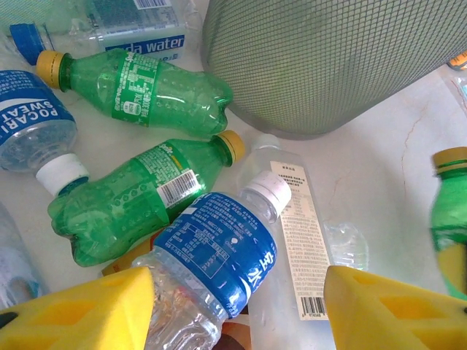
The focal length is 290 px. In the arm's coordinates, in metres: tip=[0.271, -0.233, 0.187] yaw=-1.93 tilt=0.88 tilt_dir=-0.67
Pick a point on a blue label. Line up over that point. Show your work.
Blue label: at (220, 255)
Spot straight below the gripper: (201, 283)
Offset right in the image ≈ 0.009 m
Offset up in the image ≈ 0.014 m
Image right, in the arm's axes = (cos(yaw), sin(yaw)) = (cos(-1.93), sin(-1.93)) = (-0.352, -0.936)
Image up, in the arm's axes = (-sin(yaw), cos(yaw)) = (0.936, -0.352)
Move = offset right × image right + offset up × image up = 0.009 × (-0.352, -0.936) + 0.014 × (0.936, -0.352) = (0.010, -0.013) m
Target = tip + move = (0.271, -0.233) + (0.010, -0.013) = (0.281, -0.246) m
Length of the move = √(0.010² + (-0.013)²) = 0.016 m
Lined up to begin with (within 0.02 m)? 0.016 < 0.02, so yes
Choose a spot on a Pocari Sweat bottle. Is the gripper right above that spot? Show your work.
Pocari Sweat bottle: at (29, 127)
Spot straight below the gripper: (201, 283)
Offset right in the image ≈ -0.111 m
Offset up in the image ≈ 0.102 m
Image right, in the arm's axes = (cos(yaw), sin(yaw)) = (cos(-1.93), sin(-1.93)) = (-0.352, -0.936)
Image up, in the arm's axes = (-sin(yaw), cos(yaw)) = (0.936, -0.352)
Move = offset right × image right + offset up × image up = -0.111 × (-0.352, -0.936) + 0.102 × (0.936, -0.352) = (0.135, 0.068) m
Target = tip + move = (0.271, -0.233) + (0.135, 0.068) = (0.406, -0.165) m
Length of the move = √(0.135² + 0.068²) = 0.151 m
Lined up (within 0.02 m)? 0.151 ≥ 0.02, so no
